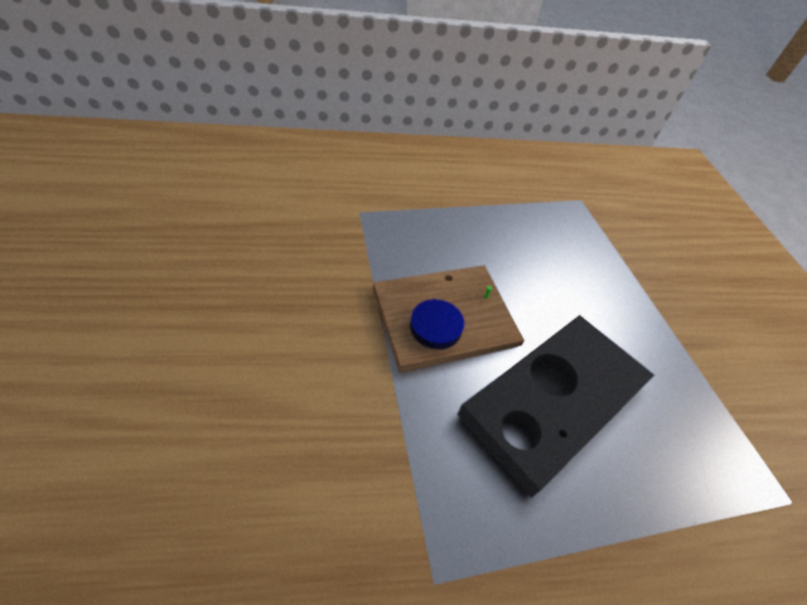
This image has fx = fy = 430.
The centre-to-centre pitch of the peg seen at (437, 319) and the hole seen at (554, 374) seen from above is 0.104 m.
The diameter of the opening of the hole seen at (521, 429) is 0.030 m.
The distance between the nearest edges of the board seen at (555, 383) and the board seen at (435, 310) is 0.012 m.
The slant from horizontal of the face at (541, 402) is 0°.
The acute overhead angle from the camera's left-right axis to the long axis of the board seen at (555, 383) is 39°.
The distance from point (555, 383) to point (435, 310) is 0.118 m.
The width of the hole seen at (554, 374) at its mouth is 0.039 m.
